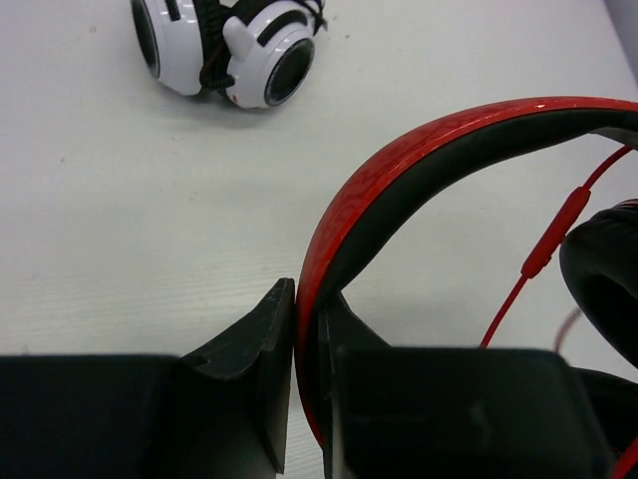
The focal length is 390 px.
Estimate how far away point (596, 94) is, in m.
0.590
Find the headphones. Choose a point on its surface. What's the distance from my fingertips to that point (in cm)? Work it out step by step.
Where the fingertips would meet: pixel (306, 287), depth ≈ 14.9 cm
Headphones: pixel (249, 50), depth ≈ 29.5 cm
Forward = object depth - fingertip depth = 29.5 - 14.9 = 14.6 cm
Right of the fingertips ≈ -4.9 cm
Down from the fingertips ≈ -16.4 cm
Distance = √(forward² + right² + down²) = √(14.6² + (-4.9)² + (-16.4)²) = 22.5 cm
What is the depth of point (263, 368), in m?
0.071
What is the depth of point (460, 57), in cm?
50.4
